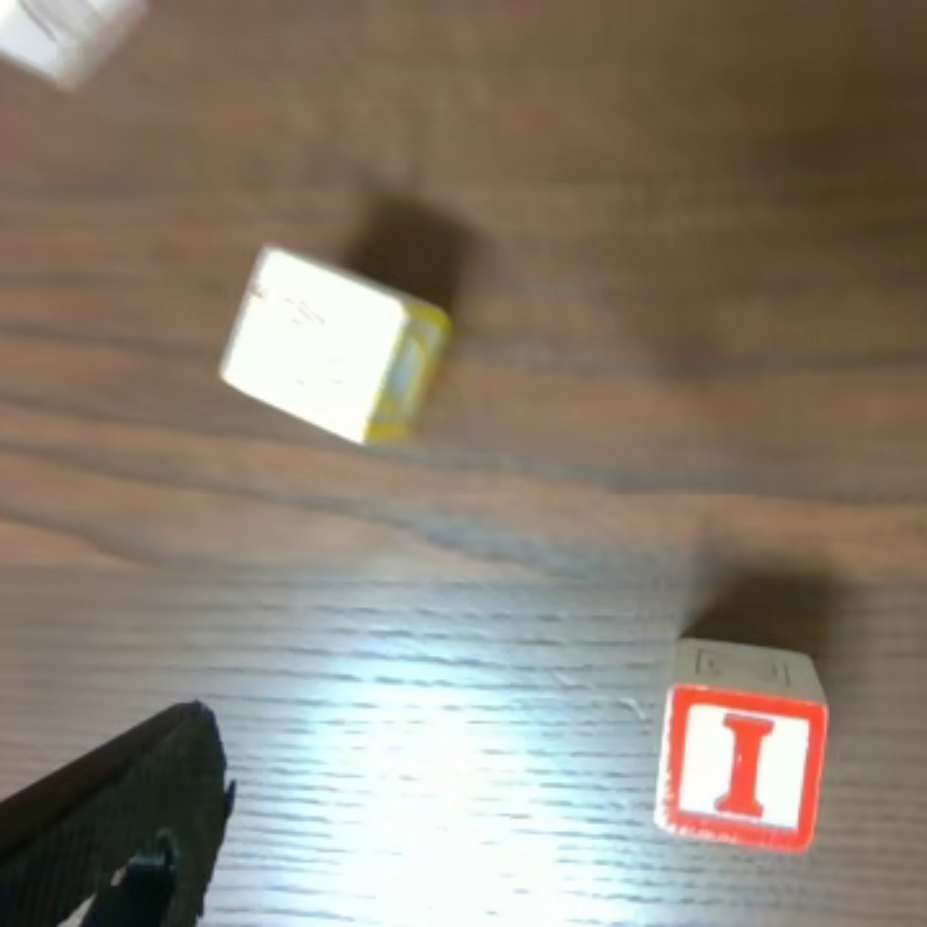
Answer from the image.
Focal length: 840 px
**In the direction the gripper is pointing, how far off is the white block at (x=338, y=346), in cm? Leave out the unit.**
8.5

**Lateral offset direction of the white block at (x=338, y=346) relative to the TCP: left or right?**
left

